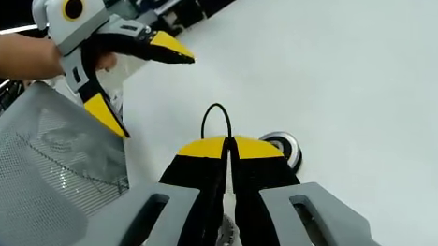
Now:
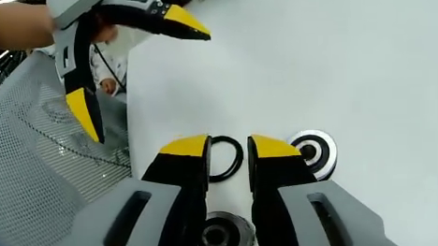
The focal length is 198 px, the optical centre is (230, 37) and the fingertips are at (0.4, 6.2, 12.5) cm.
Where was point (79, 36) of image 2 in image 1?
[84, 59]
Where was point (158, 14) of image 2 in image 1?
[145, 40]
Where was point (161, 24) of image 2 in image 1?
[150, 50]
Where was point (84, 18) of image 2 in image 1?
[85, 44]
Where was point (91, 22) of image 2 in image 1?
[91, 49]
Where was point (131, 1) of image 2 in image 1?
[123, 29]
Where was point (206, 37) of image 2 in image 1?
[190, 61]
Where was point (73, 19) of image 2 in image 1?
[75, 45]
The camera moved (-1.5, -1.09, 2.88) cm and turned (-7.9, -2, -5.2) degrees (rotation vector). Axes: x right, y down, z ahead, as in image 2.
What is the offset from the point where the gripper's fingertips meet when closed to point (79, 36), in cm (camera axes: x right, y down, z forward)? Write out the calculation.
In image 1: (84, 59)
Lens distortion: too large to triangulate
Depth ≈ 16.2 cm
Right of the camera ≈ -15.7 cm
Down from the camera ≈ -0.1 cm
Offset = (right, down, depth) - fingertips = (-15.7, -0.1, 16.2) - (0.4, 6.2, 12.5) = (-16.1, -6.3, 3.7) cm
Would the fingertips close on that exact spot? no
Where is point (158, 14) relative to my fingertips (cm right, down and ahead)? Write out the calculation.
In image 1: (145, 40)
Lens distortion: small
Corrected for the turn = (145, 40) rotated by (7.9, 2, 5.2) degrees = (154, 5)
Disparity in y = 5 - 14 = -9 px, too small to triangulate
Depth ≈ 18.1 cm
Right of the camera ≈ -6.9 cm
Down from the camera ≈ -2.2 cm
Offset = (right, down, depth) - fingertips = (-6.9, -2.2, 18.1) - (0.4, 6.2, 12.5) = (-7.3, -8.4, 5.6) cm
Would the fingertips close on that exact spot? no
